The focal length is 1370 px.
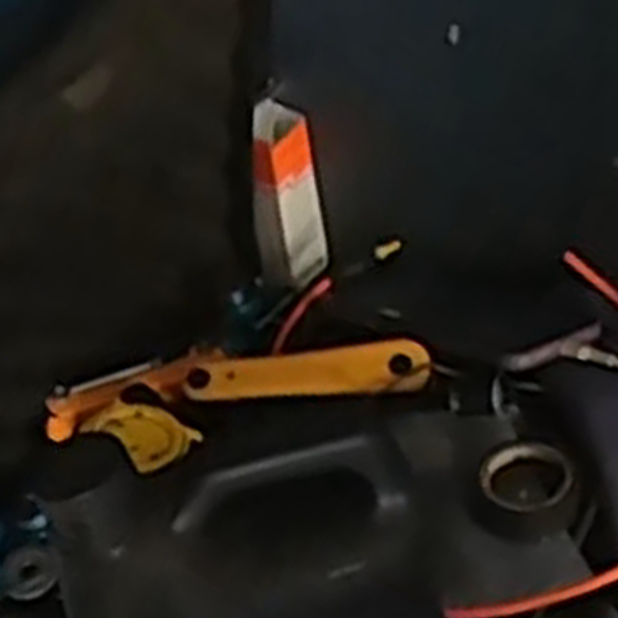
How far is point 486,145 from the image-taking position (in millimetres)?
766

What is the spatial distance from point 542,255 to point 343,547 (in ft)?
1.186

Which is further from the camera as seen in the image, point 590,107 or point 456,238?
point 456,238

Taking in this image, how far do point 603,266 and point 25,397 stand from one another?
1.053ft

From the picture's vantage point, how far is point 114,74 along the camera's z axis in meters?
0.632

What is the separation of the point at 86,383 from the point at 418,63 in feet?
0.815

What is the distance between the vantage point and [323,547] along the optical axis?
0.467 metres

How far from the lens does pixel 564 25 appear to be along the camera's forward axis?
2.273 feet

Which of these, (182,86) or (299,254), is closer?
(182,86)

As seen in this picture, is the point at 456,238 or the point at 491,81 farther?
the point at 456,238

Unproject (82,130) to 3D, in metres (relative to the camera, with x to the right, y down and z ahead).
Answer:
(-0.106, -0.084, 0.650)

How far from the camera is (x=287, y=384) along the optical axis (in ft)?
2.395

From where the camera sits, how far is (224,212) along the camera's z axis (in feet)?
2.679

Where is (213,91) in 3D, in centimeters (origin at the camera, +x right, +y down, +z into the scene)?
(-5.1, -11.5, 74.0)

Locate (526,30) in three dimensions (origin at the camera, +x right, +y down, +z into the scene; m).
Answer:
(0.108, -0.138, 0.706)

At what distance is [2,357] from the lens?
0.689 meters

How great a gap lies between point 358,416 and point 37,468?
0.176m

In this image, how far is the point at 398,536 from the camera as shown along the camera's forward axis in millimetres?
473

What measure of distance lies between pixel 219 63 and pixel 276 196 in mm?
120

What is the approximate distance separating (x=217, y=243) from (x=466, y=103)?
0.560 ft

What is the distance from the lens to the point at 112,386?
0.740 m
